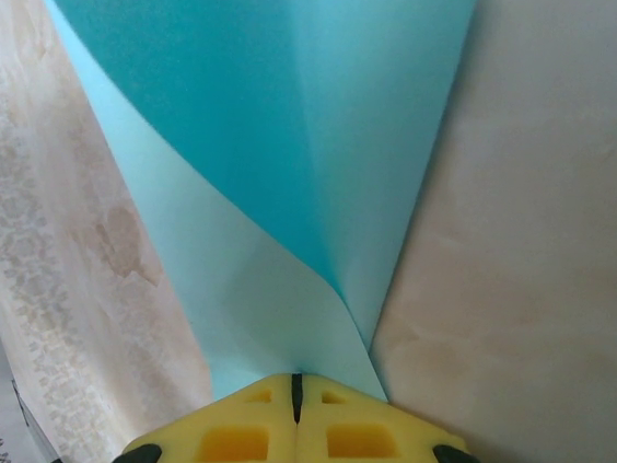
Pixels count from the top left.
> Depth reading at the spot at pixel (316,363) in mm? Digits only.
84
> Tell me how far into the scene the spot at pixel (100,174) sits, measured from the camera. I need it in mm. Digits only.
146
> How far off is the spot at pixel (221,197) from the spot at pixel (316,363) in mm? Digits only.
37
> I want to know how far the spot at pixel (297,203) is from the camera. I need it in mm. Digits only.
72
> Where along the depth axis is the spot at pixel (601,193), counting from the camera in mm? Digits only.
46
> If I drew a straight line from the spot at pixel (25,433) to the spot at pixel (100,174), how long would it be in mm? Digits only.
684
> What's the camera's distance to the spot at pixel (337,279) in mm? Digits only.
73
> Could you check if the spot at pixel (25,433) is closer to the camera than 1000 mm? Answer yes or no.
Yes.
